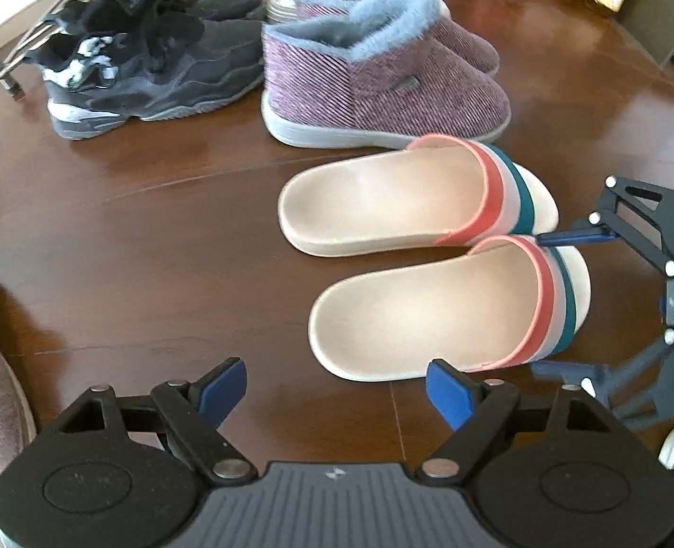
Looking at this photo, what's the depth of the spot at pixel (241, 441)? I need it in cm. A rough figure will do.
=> around 20 centimeters
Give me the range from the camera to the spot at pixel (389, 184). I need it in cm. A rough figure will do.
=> around 24 centimeters
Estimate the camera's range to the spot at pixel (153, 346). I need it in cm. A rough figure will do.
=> around 21 centimeters
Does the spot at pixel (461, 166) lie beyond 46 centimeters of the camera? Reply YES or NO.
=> NO
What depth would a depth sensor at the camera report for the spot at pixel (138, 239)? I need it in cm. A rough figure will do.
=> around 24 centimeters
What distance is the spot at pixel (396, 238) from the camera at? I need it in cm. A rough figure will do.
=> around 23 centimeters
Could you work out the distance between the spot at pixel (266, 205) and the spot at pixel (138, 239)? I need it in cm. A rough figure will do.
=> around 10 centimeters
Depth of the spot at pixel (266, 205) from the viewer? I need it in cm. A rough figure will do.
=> around 25 centimeters
